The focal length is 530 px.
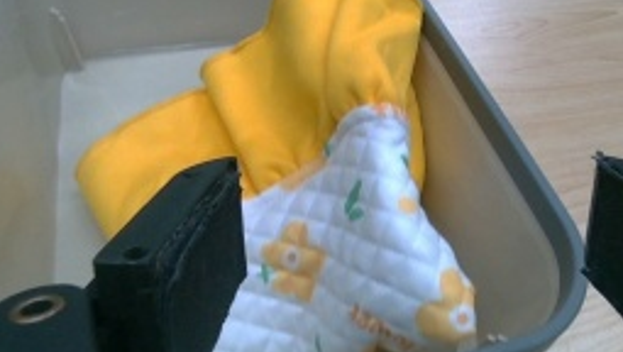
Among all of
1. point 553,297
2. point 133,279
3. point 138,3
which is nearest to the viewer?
point 133,279

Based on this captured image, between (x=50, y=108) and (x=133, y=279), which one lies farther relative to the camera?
(x=50, y=108)

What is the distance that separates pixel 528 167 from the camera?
183 millimetres

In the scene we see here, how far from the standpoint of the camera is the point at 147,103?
0.314 m

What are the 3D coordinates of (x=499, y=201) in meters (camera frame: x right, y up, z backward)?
(0.073, -0.010, -0.200)

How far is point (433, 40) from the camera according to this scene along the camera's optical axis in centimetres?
23.7

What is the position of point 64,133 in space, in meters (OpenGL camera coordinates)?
(-0.131, 0.023, -0.296)

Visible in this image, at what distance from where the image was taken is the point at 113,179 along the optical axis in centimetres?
24.2

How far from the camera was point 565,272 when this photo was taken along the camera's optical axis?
6.39 inches

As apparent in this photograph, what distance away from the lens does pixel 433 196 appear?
0.247m

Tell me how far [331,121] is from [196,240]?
0.448 ft

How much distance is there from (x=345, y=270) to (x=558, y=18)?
0.325m

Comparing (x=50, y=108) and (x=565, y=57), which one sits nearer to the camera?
(x=50, y=108)

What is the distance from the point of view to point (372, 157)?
0.616 feet

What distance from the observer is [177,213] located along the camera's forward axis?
0.081 m

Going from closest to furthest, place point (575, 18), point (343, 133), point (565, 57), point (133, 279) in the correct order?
point (133, 279) < point (343, 133) < point (565, 57) < point (575, 18)

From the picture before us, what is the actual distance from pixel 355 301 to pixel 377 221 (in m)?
0.028

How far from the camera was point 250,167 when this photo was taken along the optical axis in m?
0.232

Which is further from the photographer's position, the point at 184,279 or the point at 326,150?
the point at 326,150

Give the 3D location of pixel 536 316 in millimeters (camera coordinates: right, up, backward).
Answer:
(76, -47, -172)

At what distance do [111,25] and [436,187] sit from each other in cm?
21.2

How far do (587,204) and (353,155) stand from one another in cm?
17.0

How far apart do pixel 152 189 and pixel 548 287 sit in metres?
0.163
